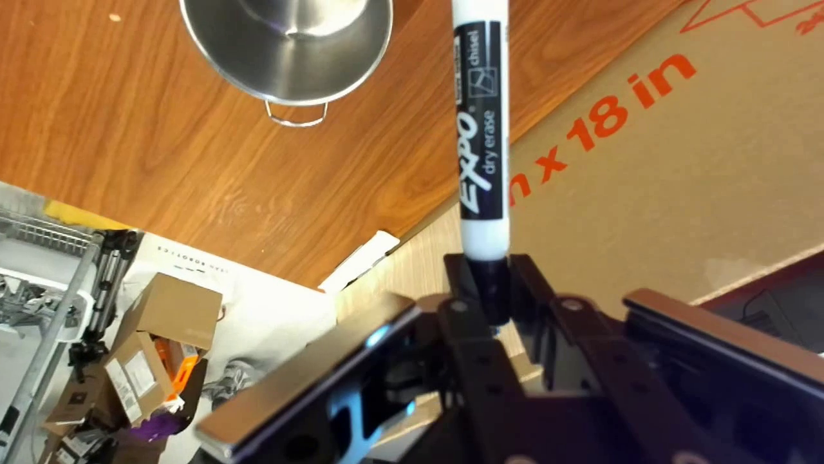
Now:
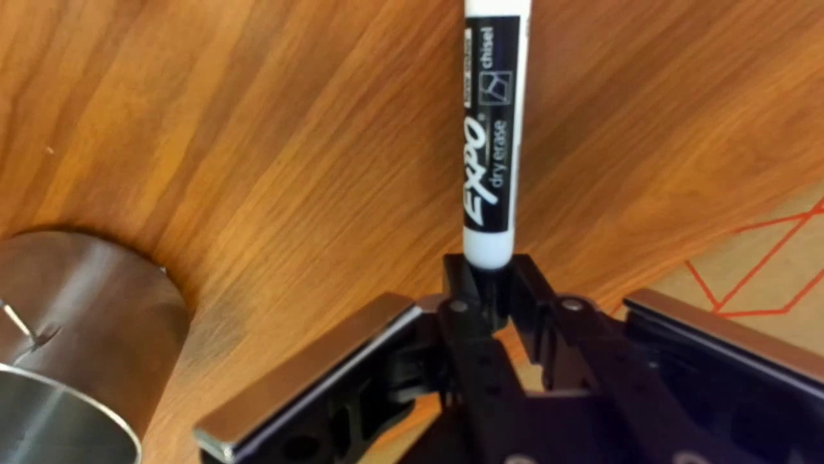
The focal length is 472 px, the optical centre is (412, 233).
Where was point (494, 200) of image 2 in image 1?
moved
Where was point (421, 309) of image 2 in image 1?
on the gripper
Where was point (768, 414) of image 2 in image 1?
on the gripper
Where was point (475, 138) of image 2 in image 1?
moved
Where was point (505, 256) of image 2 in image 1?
moved
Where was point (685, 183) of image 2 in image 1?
out of view
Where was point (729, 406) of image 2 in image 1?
on the gripper
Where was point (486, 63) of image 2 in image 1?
moved
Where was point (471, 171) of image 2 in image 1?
moved
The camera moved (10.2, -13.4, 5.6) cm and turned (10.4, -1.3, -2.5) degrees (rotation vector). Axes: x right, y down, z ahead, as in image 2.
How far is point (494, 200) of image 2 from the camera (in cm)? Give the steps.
Same point in image 1: it moved, so can't triangulate
Depth by eye ≈ 15.1 cm
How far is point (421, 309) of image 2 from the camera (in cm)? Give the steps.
Same point in image 1: it moves with the camera, so can't triangulate
Depth by eye ≈ 12.7 cm
